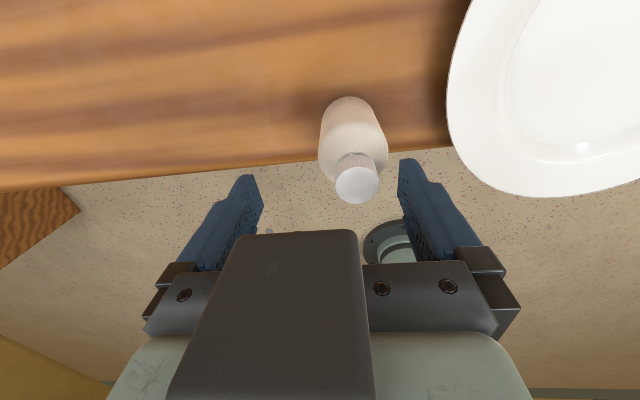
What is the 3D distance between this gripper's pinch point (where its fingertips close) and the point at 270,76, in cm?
11.5

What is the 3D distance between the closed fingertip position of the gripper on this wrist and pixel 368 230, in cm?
135.8

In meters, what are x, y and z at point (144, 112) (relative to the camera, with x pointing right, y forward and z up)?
(-0.170, 0.224, 0.085)

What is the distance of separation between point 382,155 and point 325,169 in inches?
1.55

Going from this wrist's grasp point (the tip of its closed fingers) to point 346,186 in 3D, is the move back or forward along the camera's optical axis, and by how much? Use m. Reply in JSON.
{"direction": "back", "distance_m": 0.025}

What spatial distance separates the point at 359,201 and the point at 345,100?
10.0 centimetres

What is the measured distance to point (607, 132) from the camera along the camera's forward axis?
0.21m

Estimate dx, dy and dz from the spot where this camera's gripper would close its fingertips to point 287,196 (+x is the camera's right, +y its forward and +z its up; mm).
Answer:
(-192, 1178, 10)

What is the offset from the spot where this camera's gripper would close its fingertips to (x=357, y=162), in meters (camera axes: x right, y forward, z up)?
(0.017, -0.029, 0.010)

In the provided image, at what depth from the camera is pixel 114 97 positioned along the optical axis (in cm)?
21.7

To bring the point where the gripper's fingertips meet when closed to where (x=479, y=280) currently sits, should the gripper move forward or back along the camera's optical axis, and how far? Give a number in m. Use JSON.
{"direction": "back", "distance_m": 0.084}

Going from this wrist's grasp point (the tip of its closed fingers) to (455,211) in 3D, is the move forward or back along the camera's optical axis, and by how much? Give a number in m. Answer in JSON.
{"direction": "back", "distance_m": 0.058}

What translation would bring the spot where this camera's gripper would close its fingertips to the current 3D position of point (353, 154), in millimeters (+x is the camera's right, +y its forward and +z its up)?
(16, -18, 17)

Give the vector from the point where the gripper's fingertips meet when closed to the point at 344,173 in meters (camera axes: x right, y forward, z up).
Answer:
(0.009, -0.030, 0.004)

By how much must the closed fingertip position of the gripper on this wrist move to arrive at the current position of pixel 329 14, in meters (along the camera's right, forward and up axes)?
(0.003, 0.015, 0.128)

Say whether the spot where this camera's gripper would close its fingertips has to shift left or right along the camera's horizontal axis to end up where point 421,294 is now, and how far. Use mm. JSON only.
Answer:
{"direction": "right", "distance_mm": 23}

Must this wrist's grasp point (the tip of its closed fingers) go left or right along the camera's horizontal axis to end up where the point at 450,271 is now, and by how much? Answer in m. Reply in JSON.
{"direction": "right", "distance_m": 0.034}

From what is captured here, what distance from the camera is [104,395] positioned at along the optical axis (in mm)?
3858

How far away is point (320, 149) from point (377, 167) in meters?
0.04

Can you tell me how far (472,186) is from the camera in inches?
48.64
